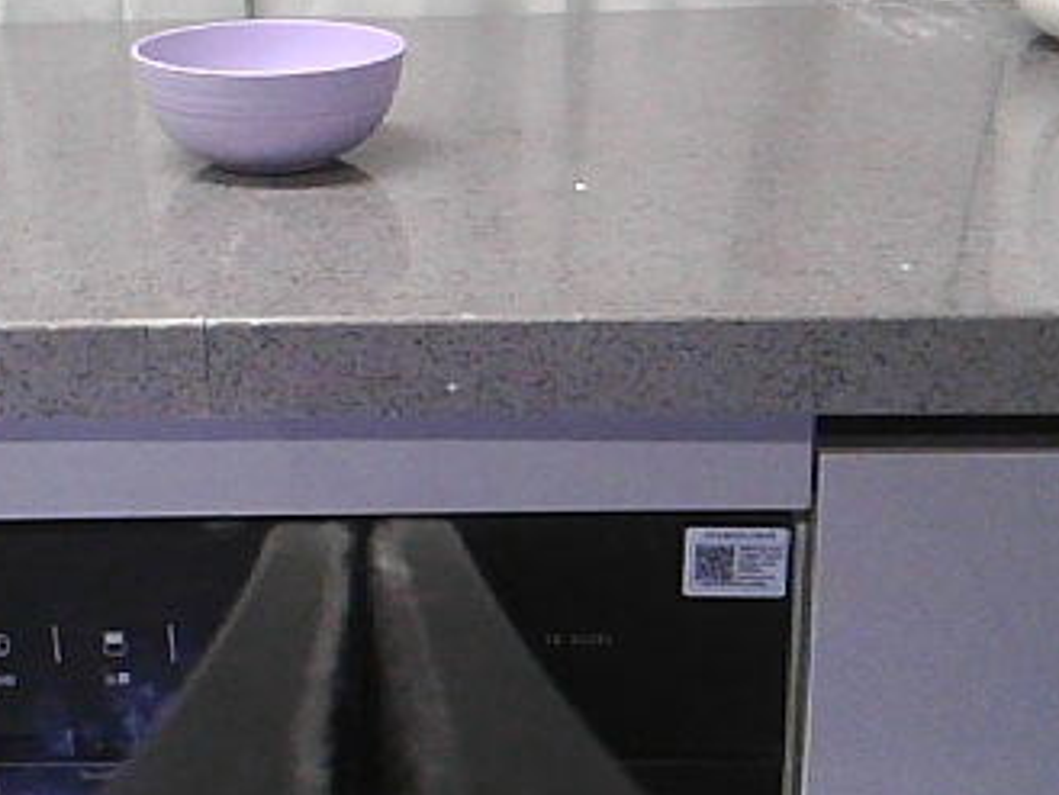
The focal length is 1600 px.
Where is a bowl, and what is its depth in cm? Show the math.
Position in the image: (271, 98)
Edge pixels: (146, 96), (391, 96)
Apparent size = 391 - 146 = 245 px
Physical size ≈ 11.5 cm
Distance from the camera = focal length × physical size / apparent size = 1600 × 11.5 / 245 = 75.1 cm
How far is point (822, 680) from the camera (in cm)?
63.2
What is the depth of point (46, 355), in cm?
58.8
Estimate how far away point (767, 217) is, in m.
0.681
